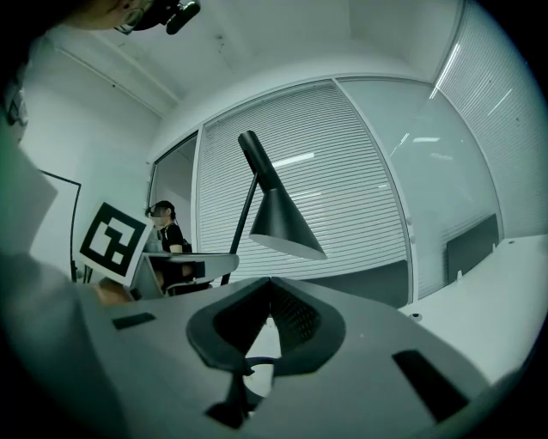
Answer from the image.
The range from the camera to the surface at [334, 145] is 0.618m.
The picture puts the surface at [312, 173] at a depth of 0.637m.
Comparing the surface at [207, 206] with the surface at [255, 265], the nearer to the camera is the surface at [255, 265].
